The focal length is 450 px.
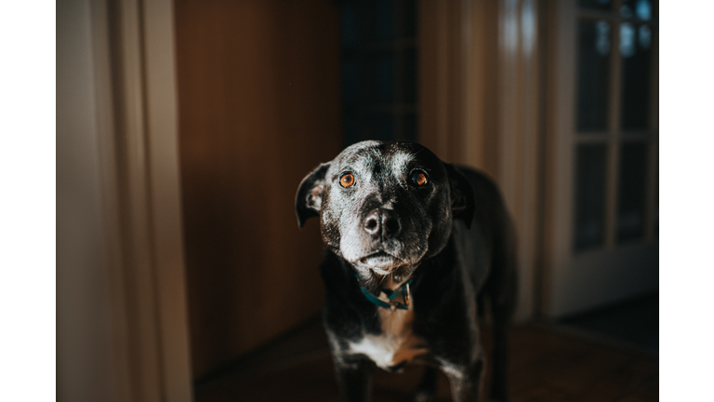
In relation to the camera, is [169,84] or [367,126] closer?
[169,84]

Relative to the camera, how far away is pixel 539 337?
1.72 meters

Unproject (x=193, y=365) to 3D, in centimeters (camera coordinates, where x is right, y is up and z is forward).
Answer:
(-50, -50, 139)

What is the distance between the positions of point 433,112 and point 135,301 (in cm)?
116

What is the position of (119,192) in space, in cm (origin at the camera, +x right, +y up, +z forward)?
(-51, 2, 98)

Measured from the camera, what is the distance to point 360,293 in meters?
0.82

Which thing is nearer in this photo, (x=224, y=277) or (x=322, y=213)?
(x=322, y=213)

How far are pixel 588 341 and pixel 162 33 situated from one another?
1687mm

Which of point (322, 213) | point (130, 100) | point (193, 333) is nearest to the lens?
point (322, 213)

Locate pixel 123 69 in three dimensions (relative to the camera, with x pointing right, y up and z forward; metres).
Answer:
(-0.49, 0.27, 0.95)

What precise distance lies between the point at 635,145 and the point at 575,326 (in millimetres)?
885

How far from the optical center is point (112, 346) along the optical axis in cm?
99

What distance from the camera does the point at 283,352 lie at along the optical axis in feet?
5.28

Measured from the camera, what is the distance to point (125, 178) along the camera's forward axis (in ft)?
3.21

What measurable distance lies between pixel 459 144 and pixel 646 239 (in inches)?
43.1

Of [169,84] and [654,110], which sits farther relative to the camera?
[654,110]

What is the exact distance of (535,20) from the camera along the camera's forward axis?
5.59 feet

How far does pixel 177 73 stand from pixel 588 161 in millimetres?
1738

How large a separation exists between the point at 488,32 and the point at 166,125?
1183mm

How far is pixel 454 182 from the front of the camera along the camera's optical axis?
840mm

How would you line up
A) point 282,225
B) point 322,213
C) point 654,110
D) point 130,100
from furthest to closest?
1. point 654,110
2. point 282,225
3. point 130,100
4. point 322,213

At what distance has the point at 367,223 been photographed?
2.16 feet

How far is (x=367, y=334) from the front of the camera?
83cm
